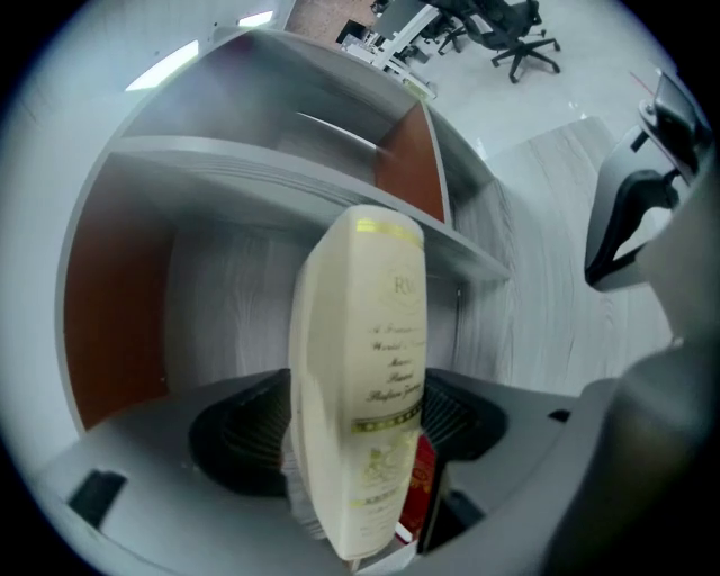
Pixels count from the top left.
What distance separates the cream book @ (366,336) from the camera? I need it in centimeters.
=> 5.9 centimeters
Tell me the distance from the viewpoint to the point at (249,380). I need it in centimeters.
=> 6.1 centimeters
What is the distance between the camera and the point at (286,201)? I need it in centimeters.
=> 11.4 centimeters
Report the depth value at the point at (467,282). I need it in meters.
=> 0.386 meters
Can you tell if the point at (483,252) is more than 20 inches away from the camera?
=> no
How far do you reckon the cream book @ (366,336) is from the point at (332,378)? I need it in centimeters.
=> 2.4 centimeters
